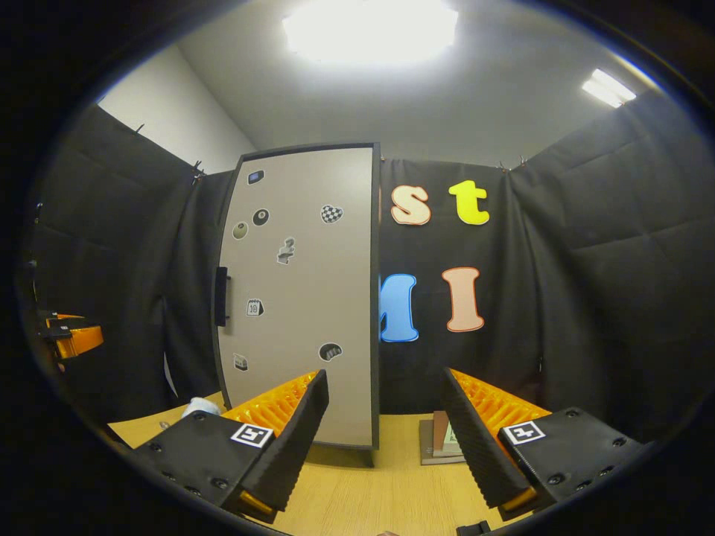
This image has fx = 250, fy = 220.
Q: How far back from the lens is pixel (199, 292), in mm? Just the number.
A: 1013
Q: So which is further, pixel (240, 146) or pixel (243, 381)?
A: pixel (240, 146)
Q: How far back from the lens is the cabinet seen at (299, 298), in mm? Just the number.
A: 433
Q: distance from camera to pixel (338, 246), in mm? Just the number.
A: 435
Q: between pixel (501, 227) and pixel (351, 197) which is further from camera
A: pixel (501, 227)
